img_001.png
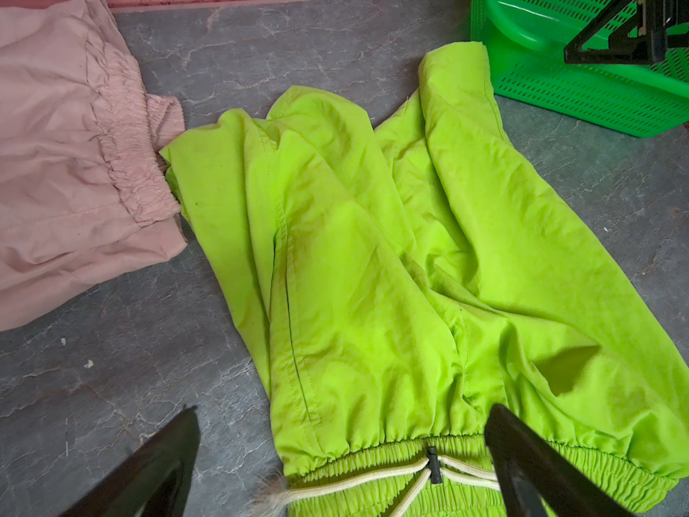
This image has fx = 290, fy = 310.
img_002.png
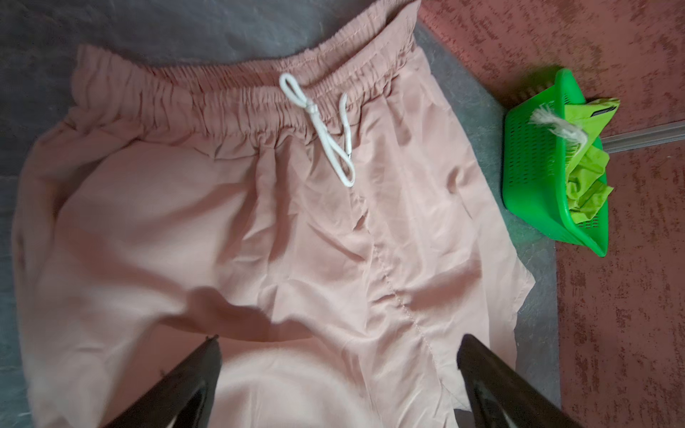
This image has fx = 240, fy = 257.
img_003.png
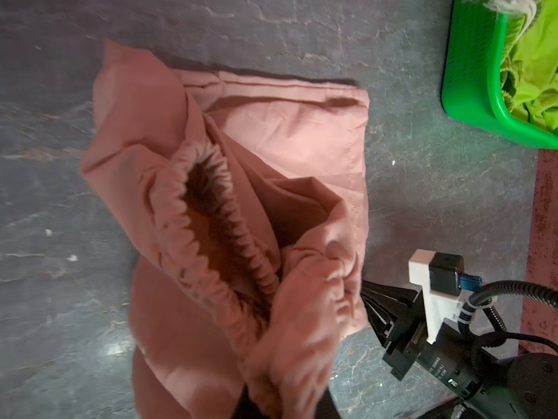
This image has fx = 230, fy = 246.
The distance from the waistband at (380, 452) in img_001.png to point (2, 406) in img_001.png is 293 mm.
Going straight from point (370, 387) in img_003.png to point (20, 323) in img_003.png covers 458 mm.
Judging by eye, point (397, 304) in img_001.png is 263 mm from the camera.
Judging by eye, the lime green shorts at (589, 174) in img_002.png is 585 mm from the camera.
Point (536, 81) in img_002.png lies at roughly 460 mm from the camera.
